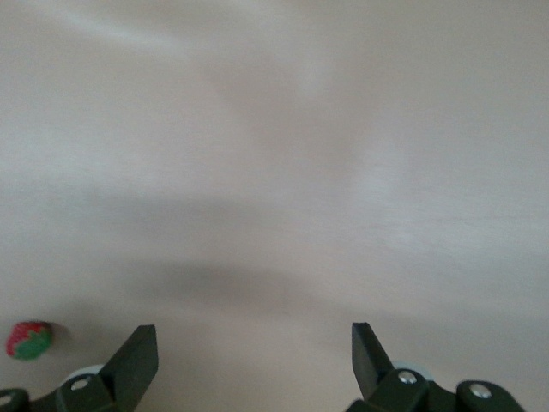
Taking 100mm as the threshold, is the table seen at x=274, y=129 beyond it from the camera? yes
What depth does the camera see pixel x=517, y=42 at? 293mm
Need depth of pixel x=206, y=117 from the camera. 304mm
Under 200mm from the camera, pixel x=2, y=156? no
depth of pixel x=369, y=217 296mm
